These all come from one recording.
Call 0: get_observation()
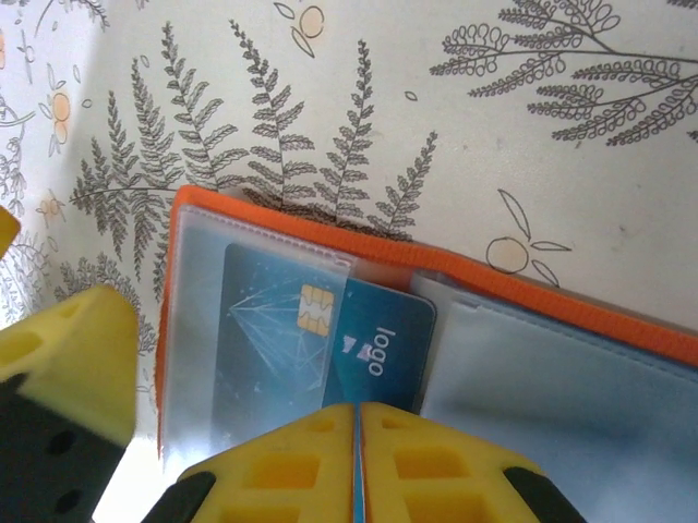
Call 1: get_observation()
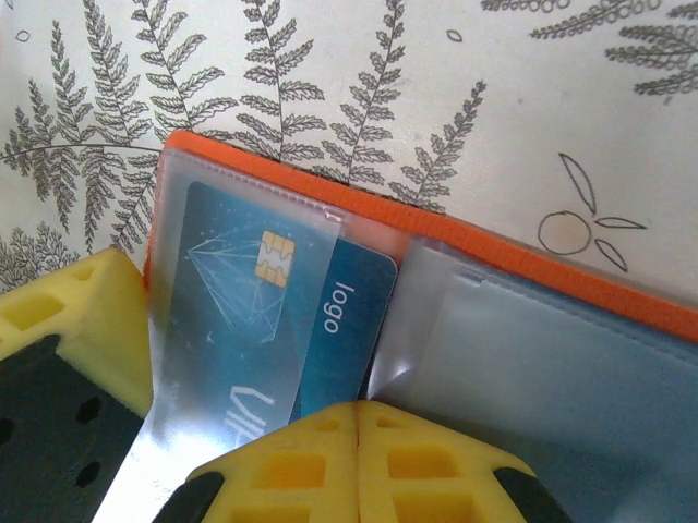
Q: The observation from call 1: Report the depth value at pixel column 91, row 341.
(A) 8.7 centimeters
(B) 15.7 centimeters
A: A
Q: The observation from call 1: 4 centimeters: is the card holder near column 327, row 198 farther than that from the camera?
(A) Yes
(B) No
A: A
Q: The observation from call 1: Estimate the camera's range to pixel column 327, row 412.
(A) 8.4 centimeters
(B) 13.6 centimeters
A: A
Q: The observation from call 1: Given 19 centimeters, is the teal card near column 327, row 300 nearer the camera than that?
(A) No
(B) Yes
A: B
